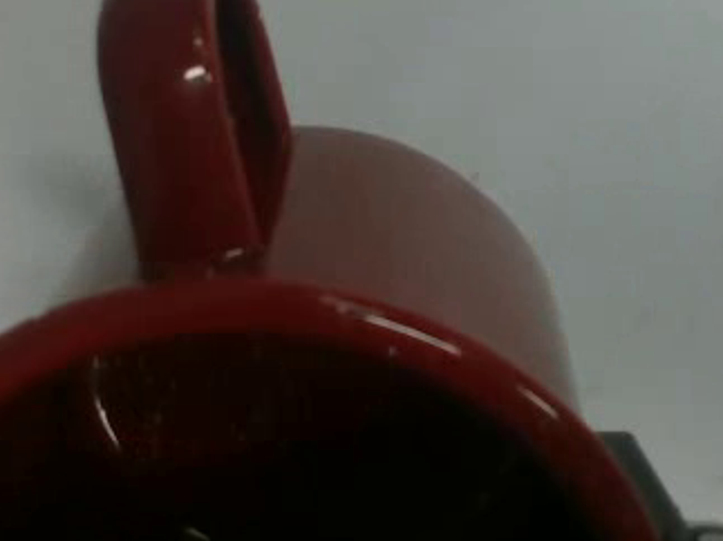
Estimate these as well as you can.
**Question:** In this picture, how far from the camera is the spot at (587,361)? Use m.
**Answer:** around 0.295 meters

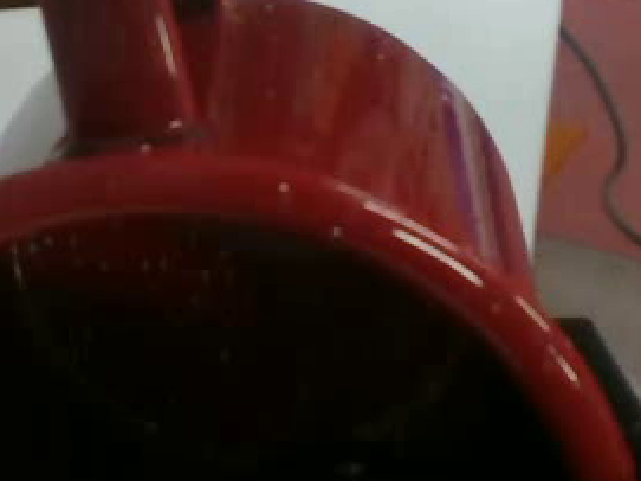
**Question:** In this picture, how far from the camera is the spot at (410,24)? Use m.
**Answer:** around 0.596 meters

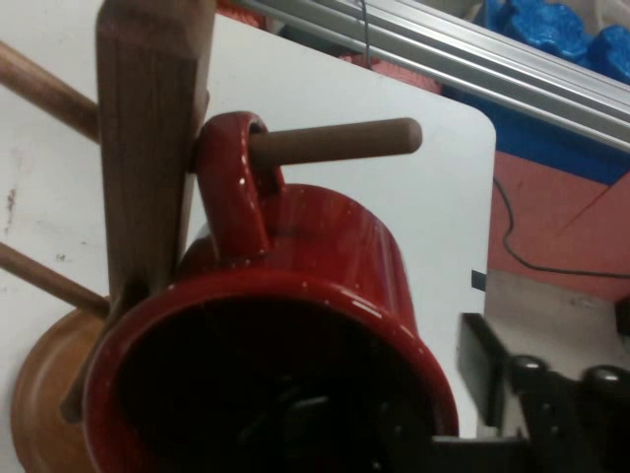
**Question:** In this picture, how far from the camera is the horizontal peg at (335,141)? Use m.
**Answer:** around 0.154 meters

